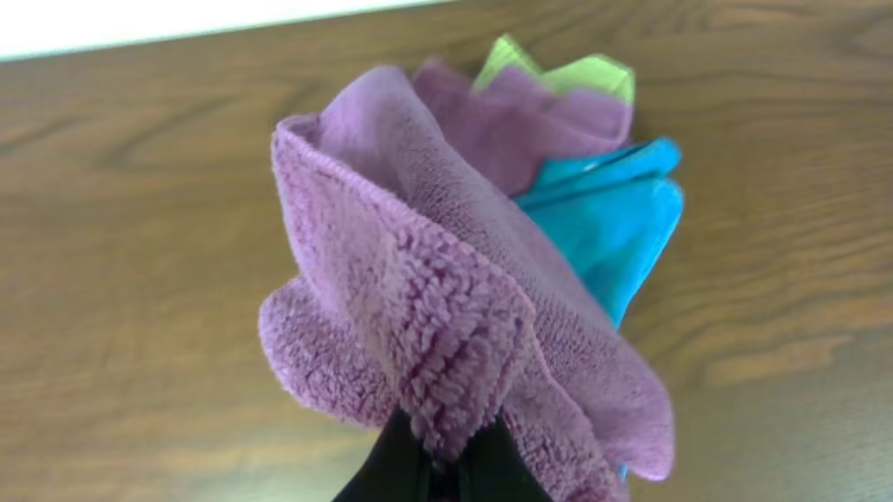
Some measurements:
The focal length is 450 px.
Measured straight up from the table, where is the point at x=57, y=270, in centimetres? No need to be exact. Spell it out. Zero centimetres.
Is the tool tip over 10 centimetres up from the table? Yep.
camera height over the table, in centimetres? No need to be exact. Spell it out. Thirty-three centimetres.
